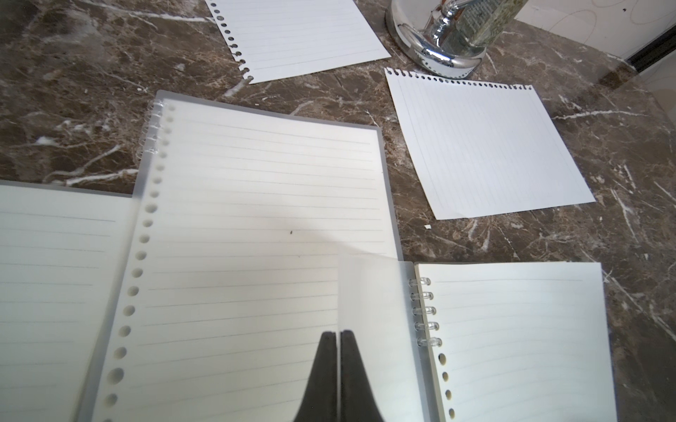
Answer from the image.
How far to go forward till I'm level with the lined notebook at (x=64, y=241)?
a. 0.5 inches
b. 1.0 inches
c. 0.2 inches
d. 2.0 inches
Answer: d
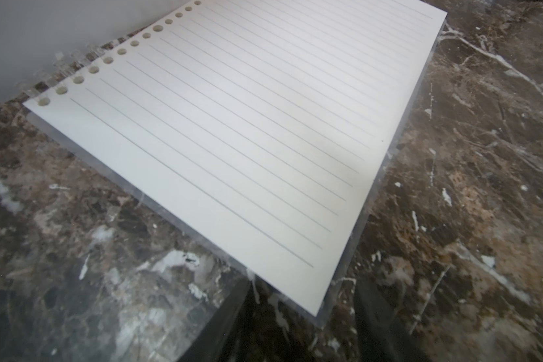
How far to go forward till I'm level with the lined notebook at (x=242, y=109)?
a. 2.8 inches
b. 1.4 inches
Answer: a
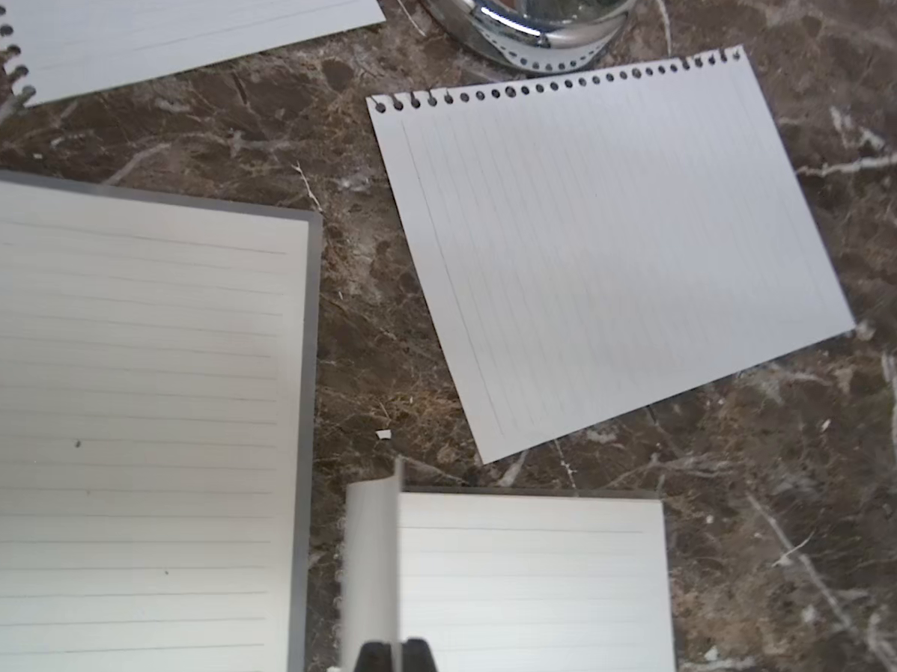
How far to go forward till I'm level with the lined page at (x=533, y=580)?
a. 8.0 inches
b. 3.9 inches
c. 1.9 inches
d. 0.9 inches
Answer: b
